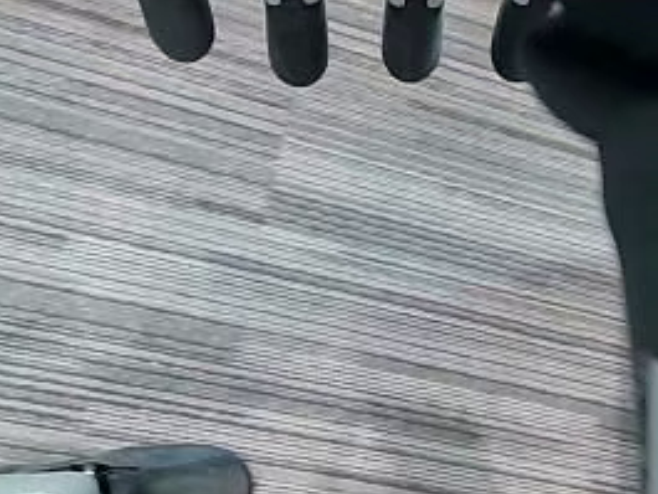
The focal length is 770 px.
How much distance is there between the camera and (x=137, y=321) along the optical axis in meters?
0.568

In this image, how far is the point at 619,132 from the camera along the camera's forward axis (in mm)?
63

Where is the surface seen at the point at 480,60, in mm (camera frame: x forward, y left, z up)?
(711, -139, 171)

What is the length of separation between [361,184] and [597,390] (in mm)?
264

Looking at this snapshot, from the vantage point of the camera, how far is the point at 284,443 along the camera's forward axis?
1.878ft

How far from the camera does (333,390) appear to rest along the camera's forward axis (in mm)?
592

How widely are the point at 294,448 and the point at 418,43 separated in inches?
16.77

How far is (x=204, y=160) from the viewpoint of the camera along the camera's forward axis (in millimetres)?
616

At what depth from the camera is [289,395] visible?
582mm

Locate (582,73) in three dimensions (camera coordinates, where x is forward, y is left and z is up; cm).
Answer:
(6.4, -2.1, 1.4)

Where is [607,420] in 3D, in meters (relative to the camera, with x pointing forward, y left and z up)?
(0.645, -0.233, -0.146)

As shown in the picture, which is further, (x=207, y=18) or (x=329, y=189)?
(x=329, y=189)

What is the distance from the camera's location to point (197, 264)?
1.941 feet

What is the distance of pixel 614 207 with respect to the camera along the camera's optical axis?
68mm

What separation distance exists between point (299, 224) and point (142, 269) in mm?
127

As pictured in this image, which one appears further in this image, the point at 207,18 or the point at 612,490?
the point at 612,490

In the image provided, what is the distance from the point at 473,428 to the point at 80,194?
35.2 cm

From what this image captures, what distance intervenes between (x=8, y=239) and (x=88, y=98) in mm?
125

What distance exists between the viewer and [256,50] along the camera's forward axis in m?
0.655

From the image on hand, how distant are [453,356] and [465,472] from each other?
0.091m
